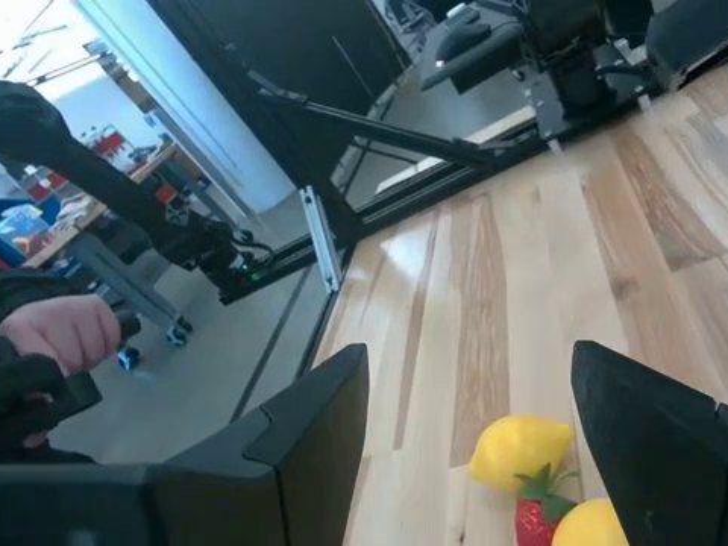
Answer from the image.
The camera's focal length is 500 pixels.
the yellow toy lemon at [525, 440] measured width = 5 centimetres.
